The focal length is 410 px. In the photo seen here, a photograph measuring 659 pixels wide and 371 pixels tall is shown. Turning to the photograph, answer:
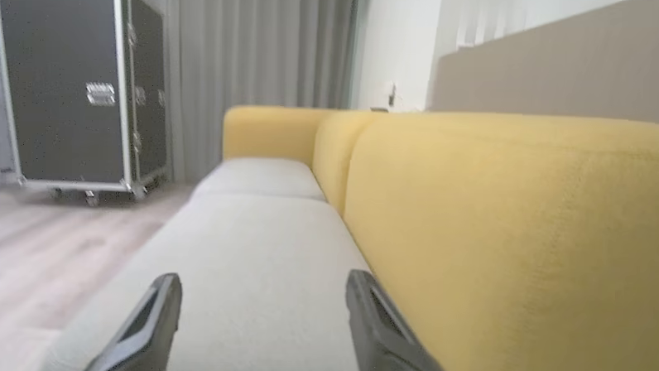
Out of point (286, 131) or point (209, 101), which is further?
point (209, 101)

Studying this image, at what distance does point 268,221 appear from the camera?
1151mm

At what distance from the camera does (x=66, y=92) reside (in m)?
2.222

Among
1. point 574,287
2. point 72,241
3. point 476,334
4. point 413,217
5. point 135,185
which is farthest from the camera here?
point 135,185

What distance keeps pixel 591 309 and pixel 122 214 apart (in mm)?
2382

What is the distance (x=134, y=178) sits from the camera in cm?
242.7

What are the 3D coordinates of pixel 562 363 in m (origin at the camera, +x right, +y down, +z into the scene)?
(0.259, 0.198, 0.472)

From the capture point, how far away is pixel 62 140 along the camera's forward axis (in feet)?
7.416

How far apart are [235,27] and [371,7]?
108.0 centimetres

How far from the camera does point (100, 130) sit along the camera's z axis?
89.99 inches

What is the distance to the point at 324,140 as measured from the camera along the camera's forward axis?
2.159 m

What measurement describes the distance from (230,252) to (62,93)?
201.0cm

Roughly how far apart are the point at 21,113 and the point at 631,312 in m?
2.784

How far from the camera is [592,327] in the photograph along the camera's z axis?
1.520ft

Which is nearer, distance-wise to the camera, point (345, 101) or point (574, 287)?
point (574, 287)

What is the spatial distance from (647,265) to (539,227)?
0.107 m

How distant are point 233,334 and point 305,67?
312.5 centimetres

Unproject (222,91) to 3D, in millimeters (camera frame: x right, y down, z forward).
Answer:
(-879, -767, 3404)

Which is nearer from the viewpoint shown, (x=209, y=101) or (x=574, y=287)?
(x=574, y=287)

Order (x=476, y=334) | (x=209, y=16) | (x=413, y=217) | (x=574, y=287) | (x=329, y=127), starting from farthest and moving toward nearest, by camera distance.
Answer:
1. (x=209, y=16)
2. (x=329, y=127)
3. (x=413, y=217)
4. (x=476, y=334)
5. (x=574, y=287)

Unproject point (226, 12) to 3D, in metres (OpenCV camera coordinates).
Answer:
(-0.809, -1.334, 3.321)

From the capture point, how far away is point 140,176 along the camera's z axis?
2555mm

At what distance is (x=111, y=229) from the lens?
6.571 feet
